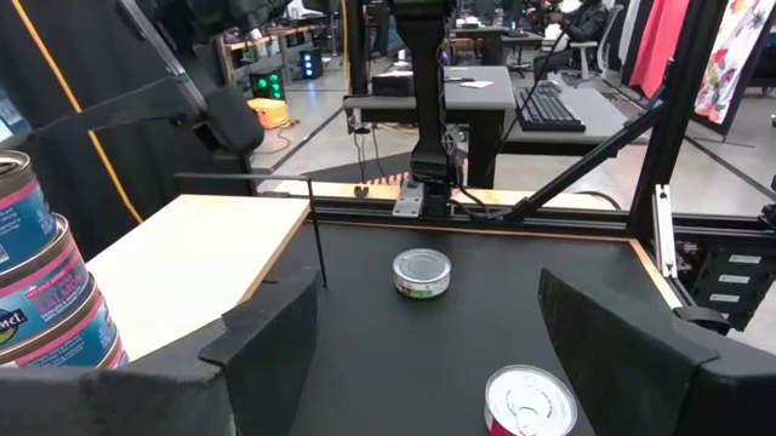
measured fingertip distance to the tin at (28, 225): 22.0 cm
